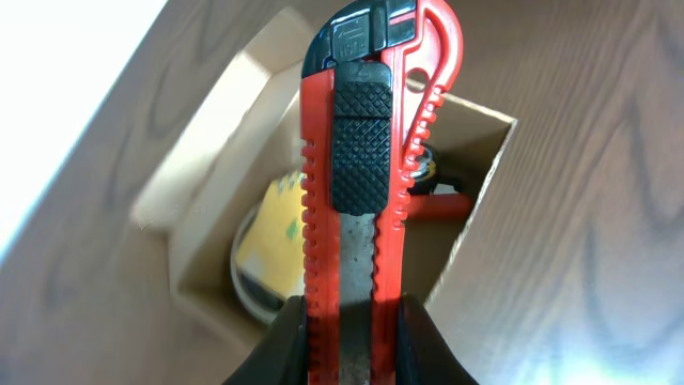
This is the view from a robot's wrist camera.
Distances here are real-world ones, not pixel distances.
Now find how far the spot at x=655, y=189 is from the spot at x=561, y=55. 5.3 in.
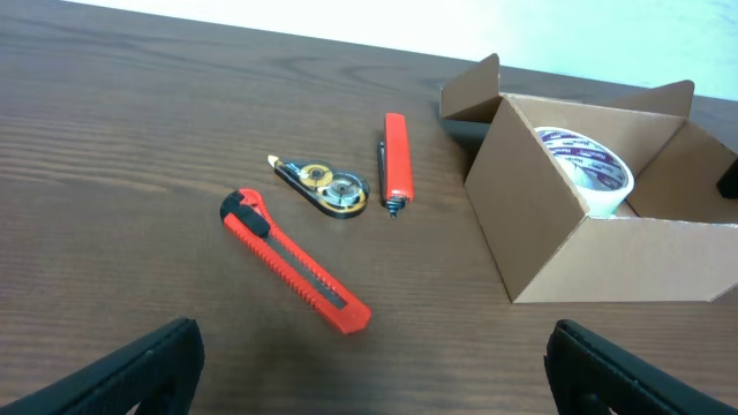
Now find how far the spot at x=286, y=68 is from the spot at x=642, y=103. 15.9 in.
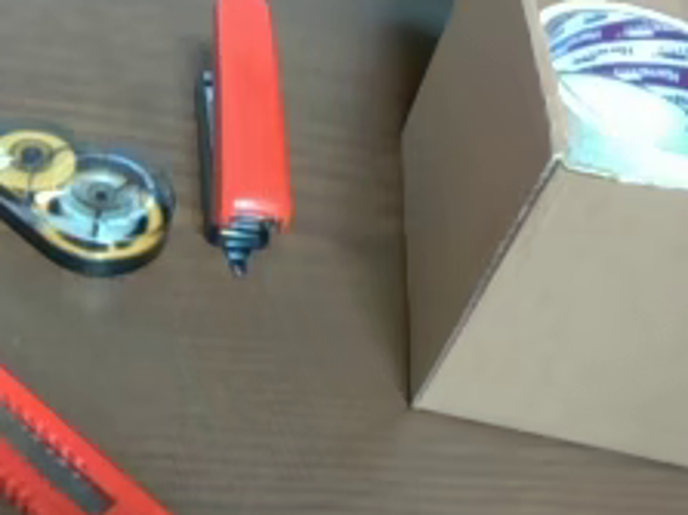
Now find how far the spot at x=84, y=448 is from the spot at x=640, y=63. 8.3 in.
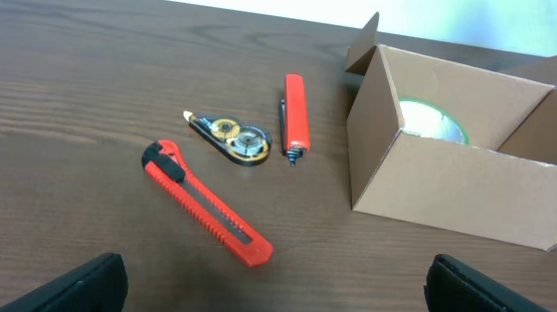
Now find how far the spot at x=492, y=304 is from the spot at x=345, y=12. 23.8 in.
